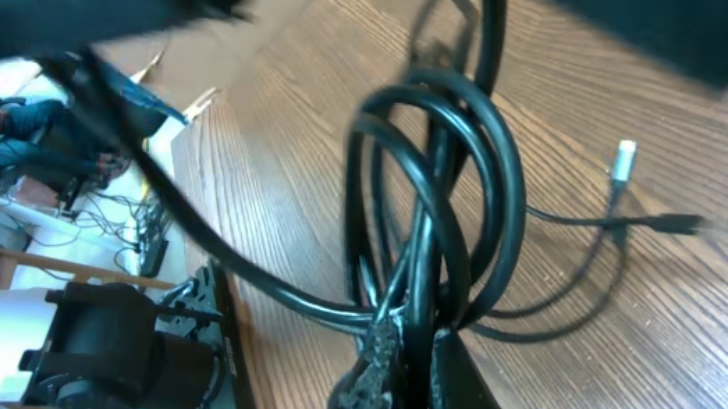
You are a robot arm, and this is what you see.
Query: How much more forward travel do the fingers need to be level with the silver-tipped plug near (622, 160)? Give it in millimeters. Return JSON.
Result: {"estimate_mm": 247}
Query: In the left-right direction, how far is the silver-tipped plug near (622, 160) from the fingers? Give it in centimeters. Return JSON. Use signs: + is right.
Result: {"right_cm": 14.7}
